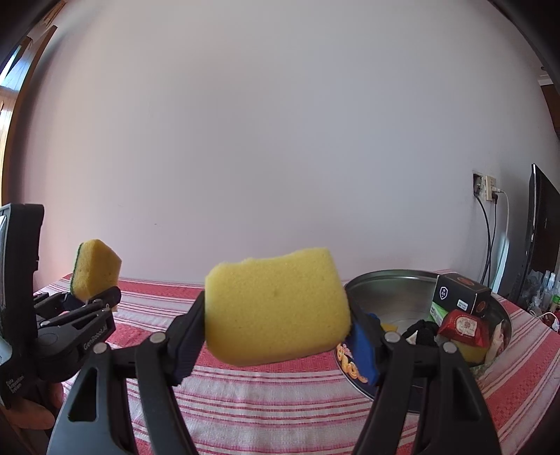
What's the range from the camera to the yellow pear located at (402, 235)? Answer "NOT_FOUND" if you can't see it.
NOT_FOUND
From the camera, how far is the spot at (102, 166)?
16.4 in.
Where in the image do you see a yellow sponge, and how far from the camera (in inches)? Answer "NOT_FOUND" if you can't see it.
(277, 308), 3.8 in
